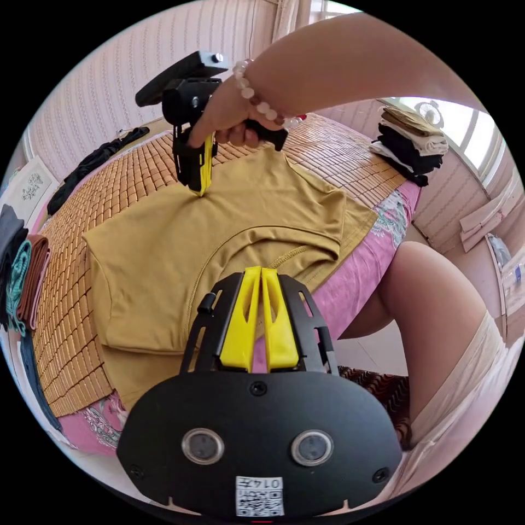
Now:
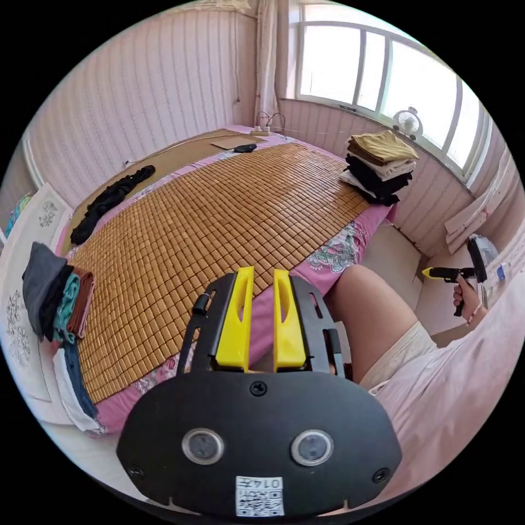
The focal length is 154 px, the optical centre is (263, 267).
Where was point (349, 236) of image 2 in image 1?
[399, 204]
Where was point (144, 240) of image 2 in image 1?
[113, 191]
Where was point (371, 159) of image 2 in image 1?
[408, 130]
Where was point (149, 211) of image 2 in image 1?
[130, 163]
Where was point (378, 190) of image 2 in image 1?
[416, 164]
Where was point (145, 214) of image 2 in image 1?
[125, 166]
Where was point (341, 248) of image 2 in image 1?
[396, 215]
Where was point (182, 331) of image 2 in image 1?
[139, 338]
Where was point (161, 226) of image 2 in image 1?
[139, 174]
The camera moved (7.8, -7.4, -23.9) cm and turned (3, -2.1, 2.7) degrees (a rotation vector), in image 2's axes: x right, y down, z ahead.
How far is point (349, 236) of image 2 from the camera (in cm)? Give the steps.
In image 1: (399, 204)
Lens distortion: too large to triangulate
Estimated depth ≈ 58.9 cm
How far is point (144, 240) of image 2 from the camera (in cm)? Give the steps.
In image 1: (113, 191)
Lens distortion: too large to triangulate
Estimated depth ≈ 57.0 cm
